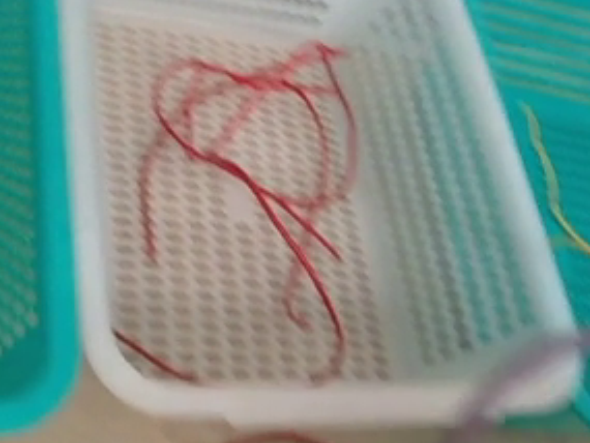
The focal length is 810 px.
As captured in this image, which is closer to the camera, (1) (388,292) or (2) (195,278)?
(2) (195,278)

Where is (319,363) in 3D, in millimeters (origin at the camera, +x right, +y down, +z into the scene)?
(14, 85, 492)

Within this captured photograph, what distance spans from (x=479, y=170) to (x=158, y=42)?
9.01 inches

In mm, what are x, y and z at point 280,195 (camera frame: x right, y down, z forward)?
(-11, -17, 536)

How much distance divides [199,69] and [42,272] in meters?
0.26

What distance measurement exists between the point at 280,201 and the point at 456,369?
0.15 meters

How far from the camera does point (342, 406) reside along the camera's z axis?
1.205ft

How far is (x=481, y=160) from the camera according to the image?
0.51 metres

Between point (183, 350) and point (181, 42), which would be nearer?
point (183, 350)

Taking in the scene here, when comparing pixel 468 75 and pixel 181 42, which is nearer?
pixel 468 75

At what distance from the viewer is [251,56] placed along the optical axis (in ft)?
1.95

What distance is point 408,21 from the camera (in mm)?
575

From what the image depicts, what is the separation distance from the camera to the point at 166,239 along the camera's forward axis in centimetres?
48.4

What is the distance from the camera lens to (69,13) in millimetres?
407

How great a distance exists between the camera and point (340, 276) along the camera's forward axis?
531 mm

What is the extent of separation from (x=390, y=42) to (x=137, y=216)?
22.6 centimetres

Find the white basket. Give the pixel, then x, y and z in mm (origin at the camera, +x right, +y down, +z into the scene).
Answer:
(96, 268), at (-87, 20, 344)

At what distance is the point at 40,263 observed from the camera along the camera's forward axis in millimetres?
337
